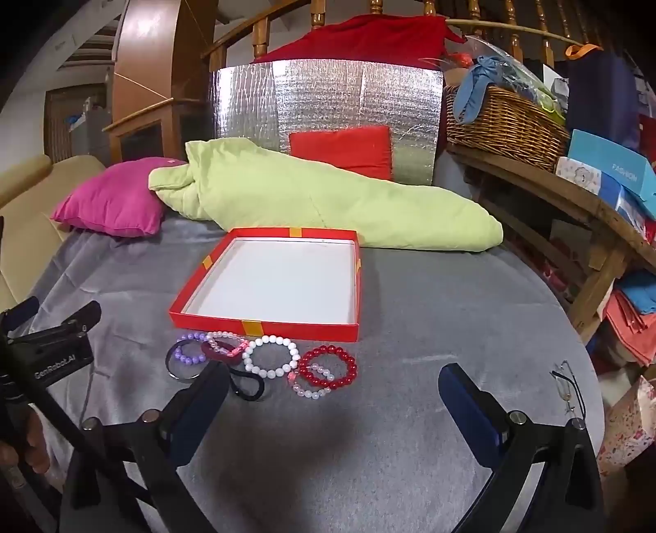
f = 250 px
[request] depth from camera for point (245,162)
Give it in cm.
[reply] 49cm
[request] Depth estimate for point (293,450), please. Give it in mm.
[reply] 190mm
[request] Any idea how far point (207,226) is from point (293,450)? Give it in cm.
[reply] 54cm
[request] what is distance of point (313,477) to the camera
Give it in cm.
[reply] 17cm
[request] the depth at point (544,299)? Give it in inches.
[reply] 15in
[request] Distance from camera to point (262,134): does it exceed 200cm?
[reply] No
